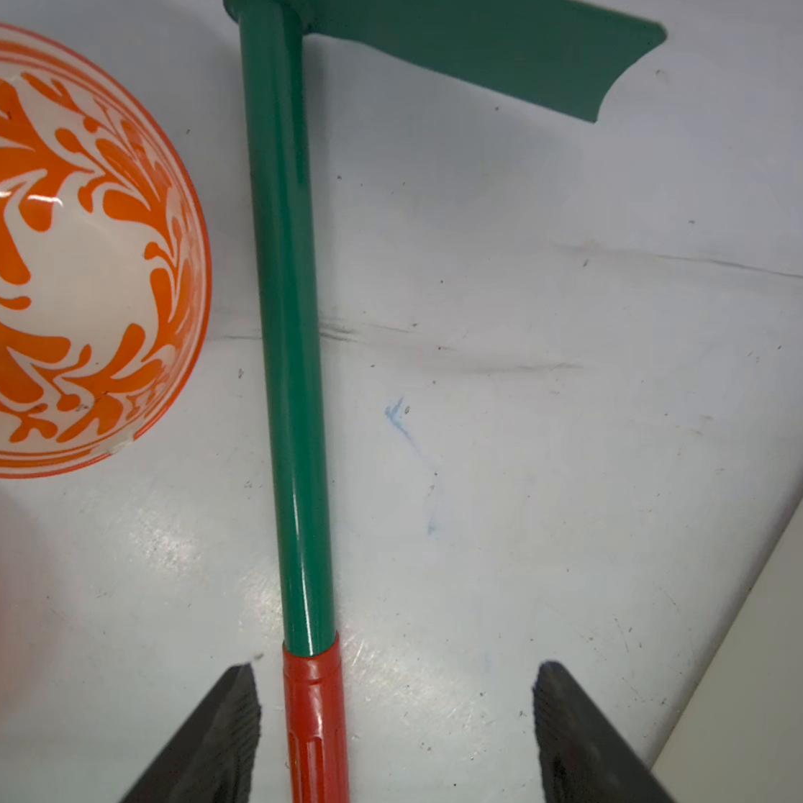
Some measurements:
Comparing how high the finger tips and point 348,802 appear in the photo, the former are higher.
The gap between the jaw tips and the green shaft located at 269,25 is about 184 mm.
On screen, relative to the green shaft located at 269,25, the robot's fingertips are lower.
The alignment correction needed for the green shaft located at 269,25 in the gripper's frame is 35 mm left and 122 mm up.
